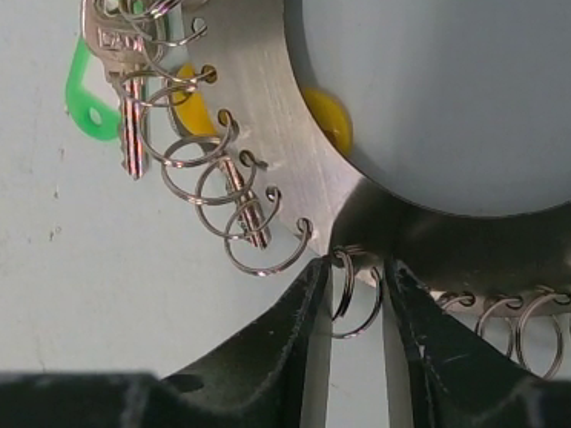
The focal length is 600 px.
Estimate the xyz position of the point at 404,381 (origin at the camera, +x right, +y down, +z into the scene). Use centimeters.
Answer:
(1.8, 2.6, 9.1)

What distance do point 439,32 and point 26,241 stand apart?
16.0cm

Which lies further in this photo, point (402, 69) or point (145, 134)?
point (145, 134)

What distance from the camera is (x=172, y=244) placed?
18.9cm

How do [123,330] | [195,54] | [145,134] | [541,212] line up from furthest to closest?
[123,330] > [145,134] > [195,54] > [541,212]

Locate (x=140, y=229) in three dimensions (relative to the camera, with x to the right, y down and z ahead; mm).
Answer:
(-44, 5, 193)

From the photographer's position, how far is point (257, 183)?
0.158 metres

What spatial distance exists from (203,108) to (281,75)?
0.024 meters

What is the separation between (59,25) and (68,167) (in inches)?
1.73

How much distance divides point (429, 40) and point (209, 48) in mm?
54

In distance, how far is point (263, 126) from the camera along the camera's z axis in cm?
15.1

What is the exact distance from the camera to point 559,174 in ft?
0.420

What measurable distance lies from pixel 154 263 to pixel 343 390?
71mm

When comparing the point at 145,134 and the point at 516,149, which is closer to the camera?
the point at 516,149

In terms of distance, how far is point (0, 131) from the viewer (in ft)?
0.674

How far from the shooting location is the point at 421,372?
0.257 feet

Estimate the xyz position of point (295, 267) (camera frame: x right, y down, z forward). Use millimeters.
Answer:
(3, 15, 171)

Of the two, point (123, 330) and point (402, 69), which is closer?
point (402, 69)

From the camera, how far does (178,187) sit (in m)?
0.178

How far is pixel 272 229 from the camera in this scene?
169 millimetres

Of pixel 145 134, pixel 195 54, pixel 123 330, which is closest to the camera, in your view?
pixel 195 54

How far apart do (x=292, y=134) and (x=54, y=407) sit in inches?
4.67

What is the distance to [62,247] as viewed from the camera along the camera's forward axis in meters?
0.212
